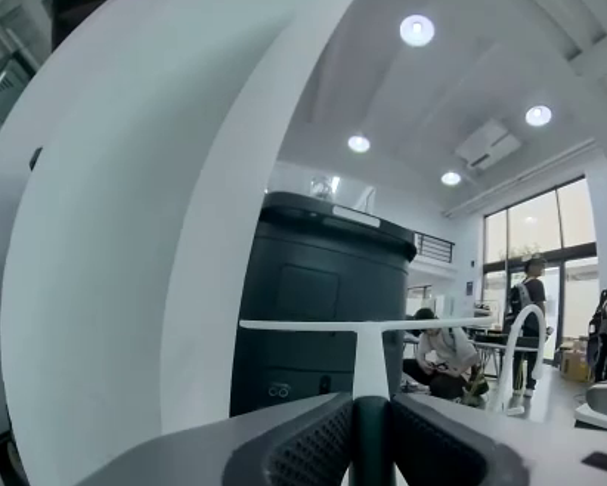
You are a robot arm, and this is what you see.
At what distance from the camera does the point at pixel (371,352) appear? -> Approx. 12.2 cm
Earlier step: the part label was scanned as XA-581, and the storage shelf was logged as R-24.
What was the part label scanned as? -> XA-581
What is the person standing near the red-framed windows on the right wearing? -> The window frames there are dark, not red, and the person standing near them is wearing dark clothes and a backpack.
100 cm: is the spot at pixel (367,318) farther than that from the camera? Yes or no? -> No
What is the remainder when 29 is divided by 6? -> The remainder is 5
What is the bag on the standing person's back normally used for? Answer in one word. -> Carrying
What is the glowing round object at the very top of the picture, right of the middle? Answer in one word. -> Light
